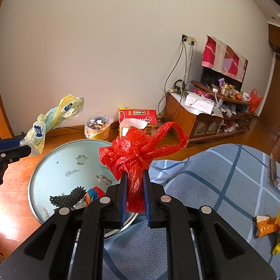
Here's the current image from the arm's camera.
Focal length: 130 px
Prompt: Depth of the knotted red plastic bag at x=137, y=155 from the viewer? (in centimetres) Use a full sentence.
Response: The z-distance from the camera to the knotted red plastic bag at x=137, y=155 is 12.2 cm.

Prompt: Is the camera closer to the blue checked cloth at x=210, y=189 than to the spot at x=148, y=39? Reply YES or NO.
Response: YES.

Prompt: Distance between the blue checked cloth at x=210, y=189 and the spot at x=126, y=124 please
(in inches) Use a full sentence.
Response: The blue checked cloth at x=210, y=189 and the spot at x=126, y=124 are 34.8 in apart.

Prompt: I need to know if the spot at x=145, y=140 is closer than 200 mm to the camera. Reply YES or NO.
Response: YES.

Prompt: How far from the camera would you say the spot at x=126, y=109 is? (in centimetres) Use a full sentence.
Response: Relative to the camera, the spot at x=126, y=109 sits at a depth of 120.4 cm.

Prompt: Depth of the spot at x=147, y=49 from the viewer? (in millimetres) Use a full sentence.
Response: Relative to the camera, the spot at x=147, y=49 sits at a depth of 1024 mm.

